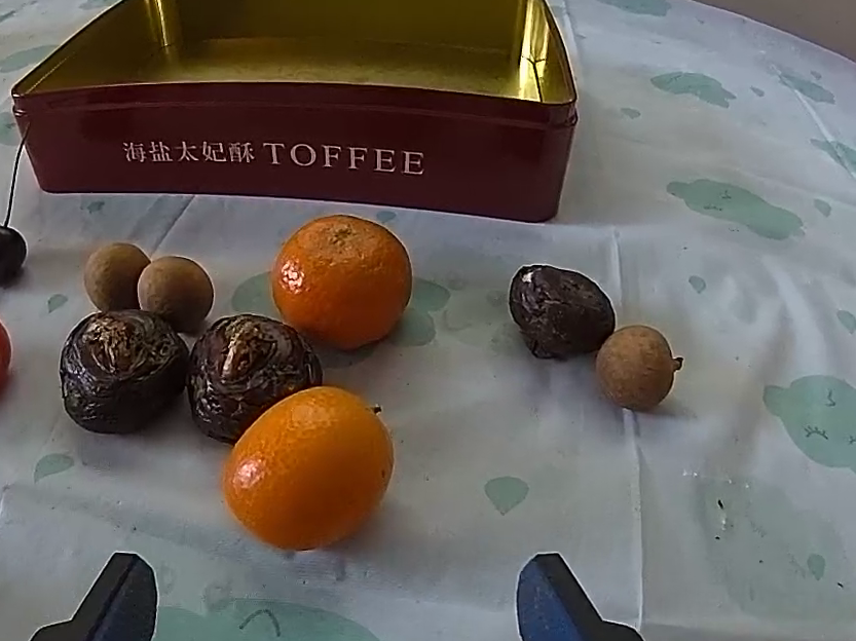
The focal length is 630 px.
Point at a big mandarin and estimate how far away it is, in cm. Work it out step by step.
Location: (308, 473)
Opposite edges: (249, 531), (371, 409)
Apparent size = sqrt((371 - 249)^2 + (531 - 409)^2) = 173 px
Actual size: about 4.0 cm
Distance = focal length * actual size / apparent size = 630 * 4.0 / 173 = 14.6 cm
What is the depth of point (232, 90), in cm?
20.7
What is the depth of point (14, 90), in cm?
22.9
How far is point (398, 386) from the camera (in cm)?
18.6
